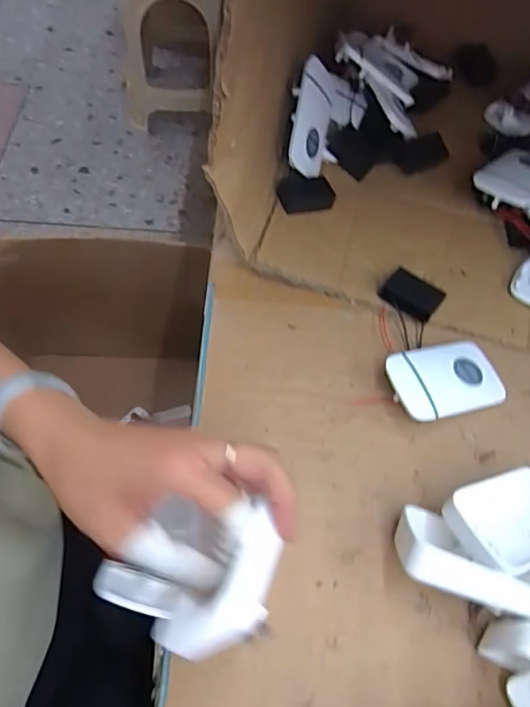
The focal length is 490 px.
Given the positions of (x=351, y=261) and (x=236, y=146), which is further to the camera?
(x=351, y=261)

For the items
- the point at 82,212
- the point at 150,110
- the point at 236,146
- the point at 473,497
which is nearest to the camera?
the point at 473,497

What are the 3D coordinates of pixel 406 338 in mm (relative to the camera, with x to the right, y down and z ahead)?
(122, -12, 430)

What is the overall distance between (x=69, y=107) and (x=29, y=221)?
1.579 ft

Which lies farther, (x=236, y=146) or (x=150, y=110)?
(x=150, y=110)

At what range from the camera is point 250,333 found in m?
0.418

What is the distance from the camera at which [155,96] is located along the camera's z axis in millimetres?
1654

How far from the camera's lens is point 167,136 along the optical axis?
1659 millimetres

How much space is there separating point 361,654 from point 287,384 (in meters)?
0.199

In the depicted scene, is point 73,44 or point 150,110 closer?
point 150,110

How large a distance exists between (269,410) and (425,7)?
1.634 feet

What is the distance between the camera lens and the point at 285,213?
474 mm

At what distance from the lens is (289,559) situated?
33.5 centimetres

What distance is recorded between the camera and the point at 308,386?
0.398 m

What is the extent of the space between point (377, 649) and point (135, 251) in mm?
776

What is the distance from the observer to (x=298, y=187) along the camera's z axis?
1.570 feet

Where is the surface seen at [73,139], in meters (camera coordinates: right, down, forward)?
(-0.633, -0.701, 1.631)

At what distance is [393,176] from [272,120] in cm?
13.9

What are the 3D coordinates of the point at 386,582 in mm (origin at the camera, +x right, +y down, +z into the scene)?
(84, 159, 330)

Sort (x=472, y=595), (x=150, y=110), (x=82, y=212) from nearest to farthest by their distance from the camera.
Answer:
1. (x=472, y=595)
2. (x=82, y=212)
3. (x=150, y=110)

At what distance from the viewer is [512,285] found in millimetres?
454

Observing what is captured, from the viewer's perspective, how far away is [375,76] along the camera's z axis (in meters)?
0.510

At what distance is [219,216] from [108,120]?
1.432m
